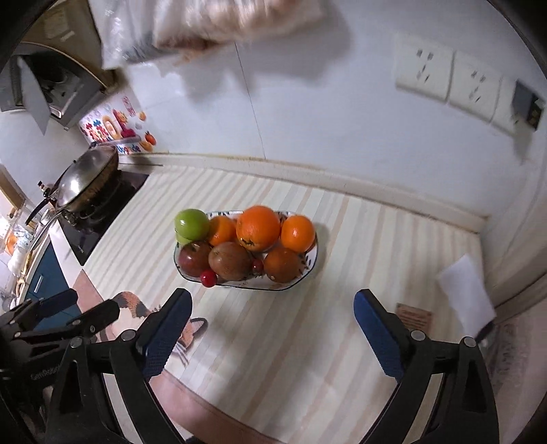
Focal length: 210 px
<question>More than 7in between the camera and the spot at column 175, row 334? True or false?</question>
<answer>False.</answer>
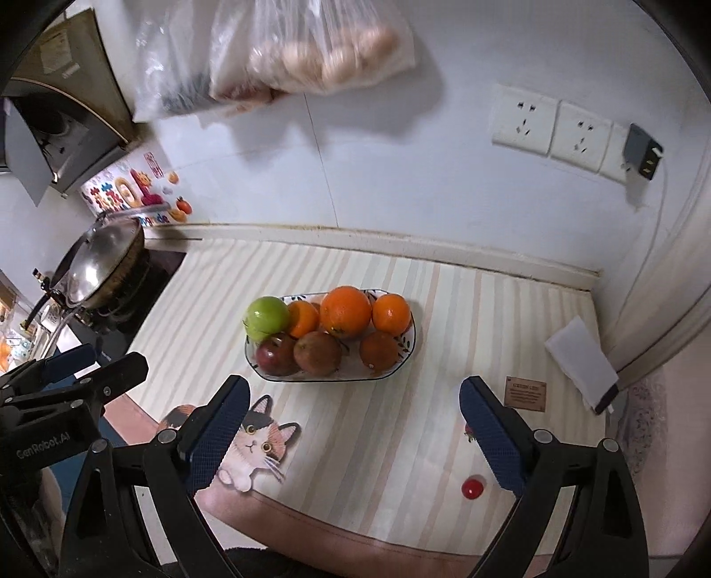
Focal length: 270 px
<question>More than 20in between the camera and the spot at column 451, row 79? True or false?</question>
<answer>False.</answer>
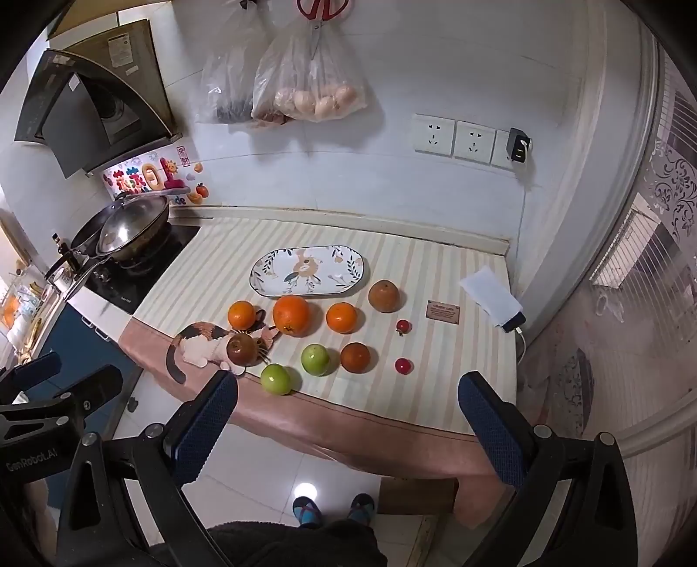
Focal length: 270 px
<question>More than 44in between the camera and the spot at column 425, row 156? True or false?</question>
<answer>False.</answer>
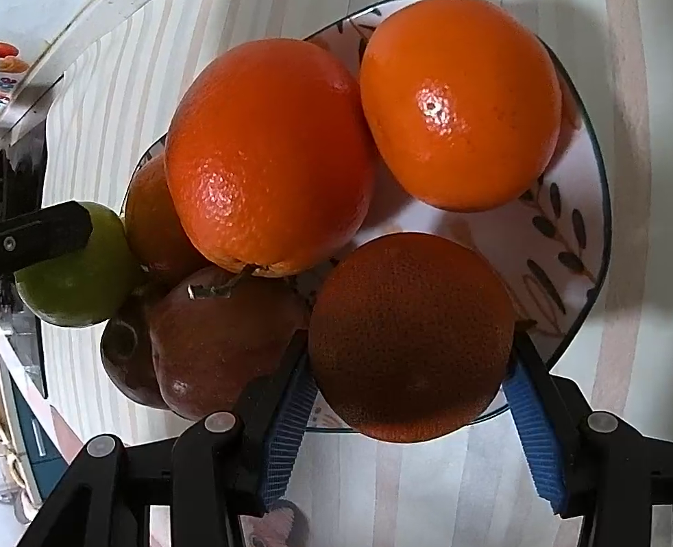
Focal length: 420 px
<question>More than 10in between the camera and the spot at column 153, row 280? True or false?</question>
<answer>False.</answer>
